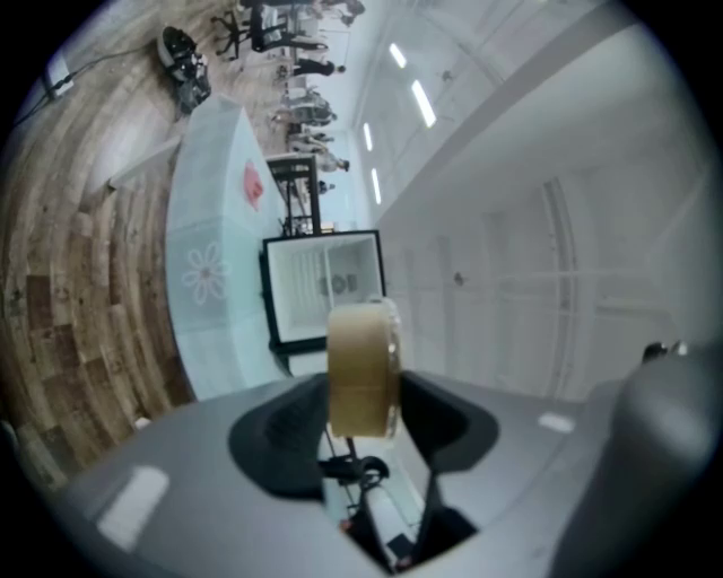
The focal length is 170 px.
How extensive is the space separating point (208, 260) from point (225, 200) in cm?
15.9

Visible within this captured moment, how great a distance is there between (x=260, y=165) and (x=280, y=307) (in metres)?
0.618

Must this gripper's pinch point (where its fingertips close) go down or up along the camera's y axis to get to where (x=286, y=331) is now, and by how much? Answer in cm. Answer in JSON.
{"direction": "down", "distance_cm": 11.6}

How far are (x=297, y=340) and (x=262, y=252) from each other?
0.372m

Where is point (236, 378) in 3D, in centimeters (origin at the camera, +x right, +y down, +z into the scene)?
(-31.5, 22.5, 33.8)

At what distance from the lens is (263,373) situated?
1.524 ft

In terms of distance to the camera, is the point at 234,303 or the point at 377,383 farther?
the point at 234,303

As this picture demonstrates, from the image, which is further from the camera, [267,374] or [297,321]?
[297,321]

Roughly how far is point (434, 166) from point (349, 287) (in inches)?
60.66

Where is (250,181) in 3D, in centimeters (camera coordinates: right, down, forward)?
(-36.8, -35.3, 44.1)

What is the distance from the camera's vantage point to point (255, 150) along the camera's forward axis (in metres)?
0.497

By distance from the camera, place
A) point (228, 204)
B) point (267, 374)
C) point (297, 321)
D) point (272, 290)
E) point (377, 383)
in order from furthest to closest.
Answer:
point (297, 321) → point (272, 290) → point (267, 374) → point (228, 204) → point (377, 383)

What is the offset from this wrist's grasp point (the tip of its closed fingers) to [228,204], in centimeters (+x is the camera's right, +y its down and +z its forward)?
(-36.2, -27.6, 24.3)

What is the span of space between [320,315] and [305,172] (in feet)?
3.935

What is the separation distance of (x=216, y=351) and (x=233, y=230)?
0.316 m

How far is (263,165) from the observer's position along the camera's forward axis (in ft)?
2.001

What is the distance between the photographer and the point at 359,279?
84.7 centimetres

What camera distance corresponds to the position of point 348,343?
11.1 cm

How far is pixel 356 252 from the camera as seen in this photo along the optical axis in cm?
83.7

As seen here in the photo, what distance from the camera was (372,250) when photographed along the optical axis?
0.666 metres

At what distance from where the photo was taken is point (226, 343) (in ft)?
1.094

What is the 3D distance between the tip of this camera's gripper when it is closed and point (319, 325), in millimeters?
659

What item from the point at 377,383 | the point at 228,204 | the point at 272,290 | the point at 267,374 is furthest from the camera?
the point at 272,290

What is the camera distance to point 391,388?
0.343ft

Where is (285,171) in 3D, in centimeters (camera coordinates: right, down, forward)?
(-65.4, -99.4, 119.0)

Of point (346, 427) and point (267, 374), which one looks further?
point (267, 374)
